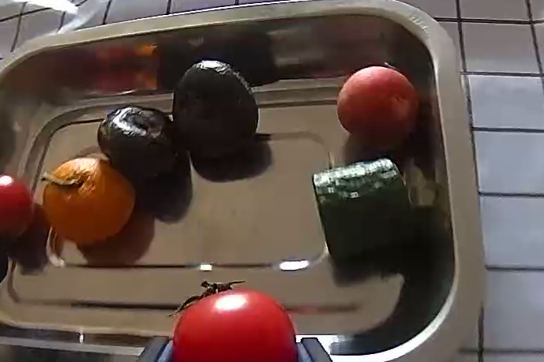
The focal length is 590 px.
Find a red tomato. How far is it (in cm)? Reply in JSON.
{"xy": [233, 348], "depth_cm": 12.4}
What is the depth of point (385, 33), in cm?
26.5
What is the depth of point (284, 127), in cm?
28.1
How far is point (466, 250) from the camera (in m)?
0.199
